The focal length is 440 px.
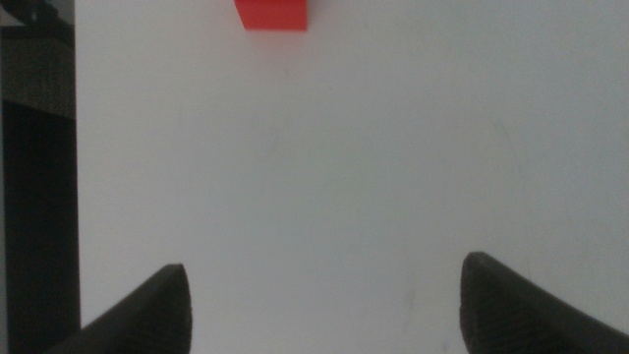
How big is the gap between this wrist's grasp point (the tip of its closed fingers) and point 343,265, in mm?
231

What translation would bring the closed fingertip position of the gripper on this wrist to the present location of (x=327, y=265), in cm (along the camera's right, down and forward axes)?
(0.3, 3.9, 22.7)

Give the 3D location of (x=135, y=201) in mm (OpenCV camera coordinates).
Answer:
(-144, 17, 348)

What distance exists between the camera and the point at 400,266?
0.35 m

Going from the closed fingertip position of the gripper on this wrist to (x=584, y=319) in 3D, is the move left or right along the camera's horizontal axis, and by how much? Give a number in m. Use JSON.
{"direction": "right", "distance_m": 0.045}

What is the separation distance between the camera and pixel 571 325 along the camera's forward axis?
78 mm

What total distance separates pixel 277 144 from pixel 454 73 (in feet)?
0.49

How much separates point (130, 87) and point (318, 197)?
0.566 ft

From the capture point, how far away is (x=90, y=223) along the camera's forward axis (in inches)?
13.69

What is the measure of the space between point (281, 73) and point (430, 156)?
135 millimetres

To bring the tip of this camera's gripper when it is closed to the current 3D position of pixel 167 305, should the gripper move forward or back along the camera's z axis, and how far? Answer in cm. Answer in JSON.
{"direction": "back", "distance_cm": 1.8}

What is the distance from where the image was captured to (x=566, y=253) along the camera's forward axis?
345 millimetres

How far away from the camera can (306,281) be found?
0.34m

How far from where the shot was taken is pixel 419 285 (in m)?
0.34

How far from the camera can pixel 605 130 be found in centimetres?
35.0

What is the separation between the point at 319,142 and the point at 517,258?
0.581 feet

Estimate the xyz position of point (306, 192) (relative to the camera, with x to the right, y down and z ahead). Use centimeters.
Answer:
(-1.0, 1.0, 34.8)

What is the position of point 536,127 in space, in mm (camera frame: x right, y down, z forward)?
(170, -41, 350)

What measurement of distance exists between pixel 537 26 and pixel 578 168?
11.7 cm

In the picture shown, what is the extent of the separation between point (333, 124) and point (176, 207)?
0.14m

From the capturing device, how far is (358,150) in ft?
1.15

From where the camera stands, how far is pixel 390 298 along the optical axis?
0.34 metres
